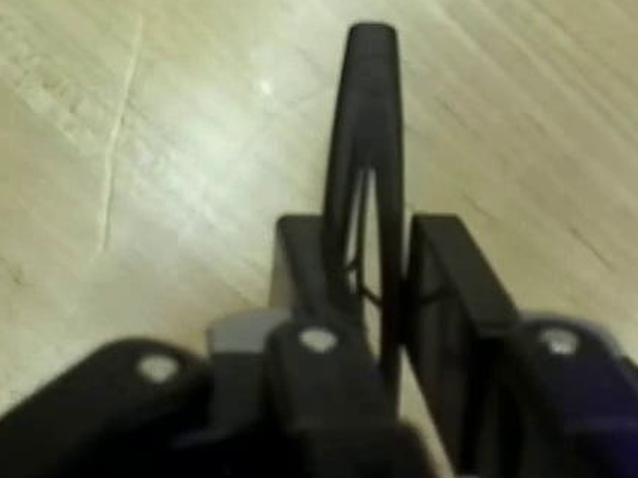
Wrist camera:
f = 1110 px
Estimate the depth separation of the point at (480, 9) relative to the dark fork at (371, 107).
~52 millimetres

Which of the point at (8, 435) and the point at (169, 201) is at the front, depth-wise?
the point at (8, 435)

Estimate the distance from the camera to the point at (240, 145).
~225 millimetres

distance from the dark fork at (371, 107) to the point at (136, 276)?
~69 millimetres

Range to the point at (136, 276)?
~222 millimetres

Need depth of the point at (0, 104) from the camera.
~222 millimetres

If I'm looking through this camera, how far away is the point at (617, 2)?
~232 millimetres

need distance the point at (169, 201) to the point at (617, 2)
~100 millimetres

